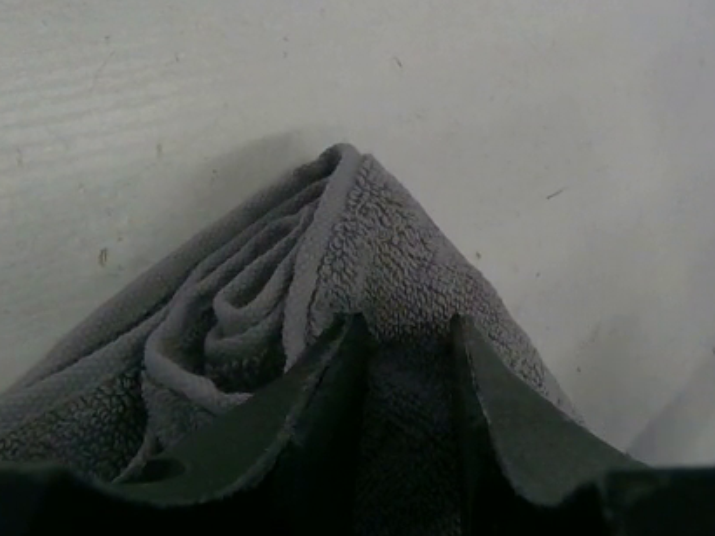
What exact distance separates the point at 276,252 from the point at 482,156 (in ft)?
0.328

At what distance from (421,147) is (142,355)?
104mm

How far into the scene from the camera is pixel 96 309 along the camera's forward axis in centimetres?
15.2

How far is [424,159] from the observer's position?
8.18 inches

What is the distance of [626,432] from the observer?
0.270m

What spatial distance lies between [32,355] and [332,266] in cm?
6.2

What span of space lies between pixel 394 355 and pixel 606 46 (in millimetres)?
194

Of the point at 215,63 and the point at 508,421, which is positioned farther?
the point at 215,63

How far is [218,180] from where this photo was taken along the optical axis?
0.168 meters

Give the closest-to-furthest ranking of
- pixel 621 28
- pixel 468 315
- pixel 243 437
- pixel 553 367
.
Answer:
pixel 243 437, pixel 468 315, pixel 553 367, pixel 621 28

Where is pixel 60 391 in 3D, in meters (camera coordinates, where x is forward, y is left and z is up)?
(0.142, 0.057, -0.024)

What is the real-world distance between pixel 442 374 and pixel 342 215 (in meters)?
0.040

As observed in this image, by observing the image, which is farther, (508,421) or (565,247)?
(565,247)

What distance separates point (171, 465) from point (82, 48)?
0.106 metres

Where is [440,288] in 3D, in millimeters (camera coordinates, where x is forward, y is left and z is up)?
(149, -18, -4)

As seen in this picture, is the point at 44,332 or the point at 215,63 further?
the point at 215,63

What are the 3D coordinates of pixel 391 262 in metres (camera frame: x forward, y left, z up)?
(0.148, -0.008, 0.001)

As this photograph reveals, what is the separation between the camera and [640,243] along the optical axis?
0.920ft

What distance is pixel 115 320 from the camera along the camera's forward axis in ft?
0.498

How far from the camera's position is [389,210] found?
0.497ft

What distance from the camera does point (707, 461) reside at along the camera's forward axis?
31.0 centimetres

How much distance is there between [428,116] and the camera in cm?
20.9

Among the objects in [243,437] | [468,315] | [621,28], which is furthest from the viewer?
[621,28]
